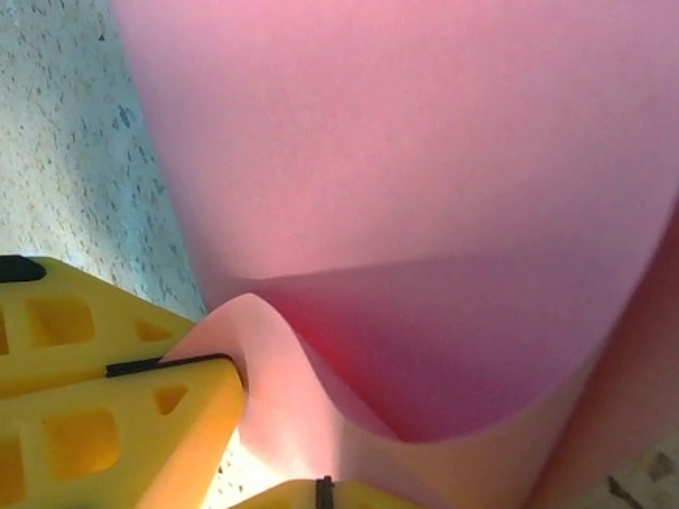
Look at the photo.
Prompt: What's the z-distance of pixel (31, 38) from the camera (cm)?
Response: 15.8 cm

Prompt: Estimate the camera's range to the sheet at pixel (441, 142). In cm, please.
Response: 6.1 cm

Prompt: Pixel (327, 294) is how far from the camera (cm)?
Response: 8.3 cm

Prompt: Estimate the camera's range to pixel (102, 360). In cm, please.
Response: 9.5 cm

